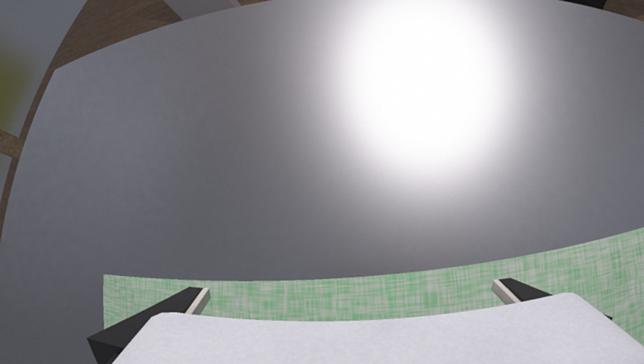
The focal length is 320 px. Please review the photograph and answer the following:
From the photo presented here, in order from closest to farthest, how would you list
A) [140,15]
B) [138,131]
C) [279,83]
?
[279,83] < [138,131] < [140,15]

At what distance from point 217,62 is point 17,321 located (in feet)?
1.643

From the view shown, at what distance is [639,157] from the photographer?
0.416ft

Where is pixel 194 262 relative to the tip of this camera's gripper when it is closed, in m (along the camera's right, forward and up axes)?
(-0.102, 0.098, -0.015)

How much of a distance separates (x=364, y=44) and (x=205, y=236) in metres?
0.178

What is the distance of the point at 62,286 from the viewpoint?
259 millimetres

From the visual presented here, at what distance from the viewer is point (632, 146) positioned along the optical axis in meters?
0.130

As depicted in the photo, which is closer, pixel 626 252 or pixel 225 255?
pixel 626 252

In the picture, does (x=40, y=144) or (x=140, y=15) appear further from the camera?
(x=140, y=15)

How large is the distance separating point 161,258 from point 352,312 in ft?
0.499

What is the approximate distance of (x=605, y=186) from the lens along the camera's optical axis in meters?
0.133

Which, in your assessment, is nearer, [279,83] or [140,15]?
[279,83]

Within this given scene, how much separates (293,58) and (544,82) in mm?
182

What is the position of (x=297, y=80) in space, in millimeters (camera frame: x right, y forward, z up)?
(-18, 221, 74)

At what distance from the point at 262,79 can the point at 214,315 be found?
17.6 centimetres

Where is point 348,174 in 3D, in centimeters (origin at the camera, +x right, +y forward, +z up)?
(1.6, 18.8, 0.4)

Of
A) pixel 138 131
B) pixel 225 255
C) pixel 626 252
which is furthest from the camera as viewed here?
pixel 138 131

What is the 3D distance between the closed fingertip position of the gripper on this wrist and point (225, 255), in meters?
0.119

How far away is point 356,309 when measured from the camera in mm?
162

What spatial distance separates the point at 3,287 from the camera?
33.5 cm

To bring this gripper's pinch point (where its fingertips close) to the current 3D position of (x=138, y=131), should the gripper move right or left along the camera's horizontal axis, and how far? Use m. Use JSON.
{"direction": "left", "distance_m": 0.192}

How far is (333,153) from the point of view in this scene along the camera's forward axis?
195 mm

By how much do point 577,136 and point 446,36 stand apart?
0.364 feet

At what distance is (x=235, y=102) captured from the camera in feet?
0.772

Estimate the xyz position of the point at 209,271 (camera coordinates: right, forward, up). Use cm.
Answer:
(-7.6, 20.0, -6.1)

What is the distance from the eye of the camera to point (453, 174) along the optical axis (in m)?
0.168
